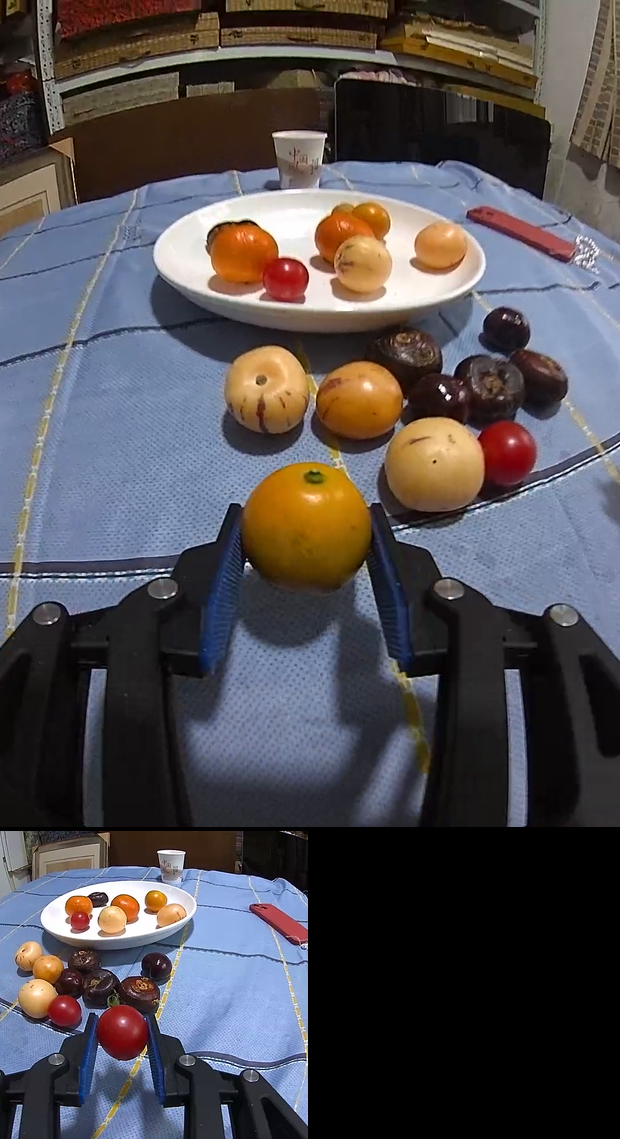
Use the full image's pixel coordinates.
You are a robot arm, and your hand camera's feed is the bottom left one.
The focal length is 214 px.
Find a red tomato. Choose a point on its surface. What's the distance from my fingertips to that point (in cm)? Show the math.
Where the fingertips would meet: pixel (124, 1024), depth ≈ 12.9 cm
Red tomato: pixel (122, 1033), depth ≈ 10.7 cm
Forward = object depth - fingertip depth = 10.7 - 12.9 = -2.2 cm
Right of the fingertips ≈ -0.1 cm
Down from the fingertips ≈ -0.2 cm
Distance = sqrt(forward^2 + right^2 + down^2) = sqrt((-2.2)^2 + (-0.1)^2 + (-0.2)^2) = 2.2 cm
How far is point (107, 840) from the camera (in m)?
1.243
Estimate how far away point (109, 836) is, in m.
1.244
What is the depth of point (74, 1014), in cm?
19.0
